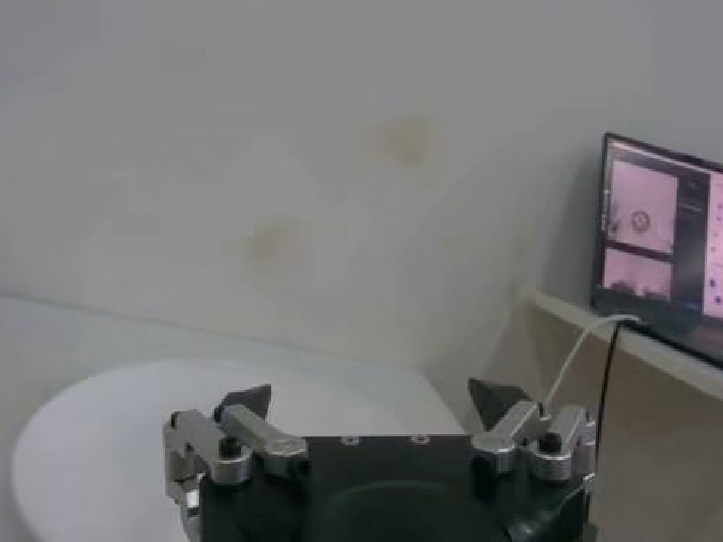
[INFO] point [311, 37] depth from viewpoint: 63.6 cm.
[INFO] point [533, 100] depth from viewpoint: 71.6 cm.
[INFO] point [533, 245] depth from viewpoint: 75.9 cm.
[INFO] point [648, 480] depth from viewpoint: 82.6 cm.
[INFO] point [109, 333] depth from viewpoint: 58.2 cm.
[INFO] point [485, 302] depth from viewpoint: 76.0 cm.
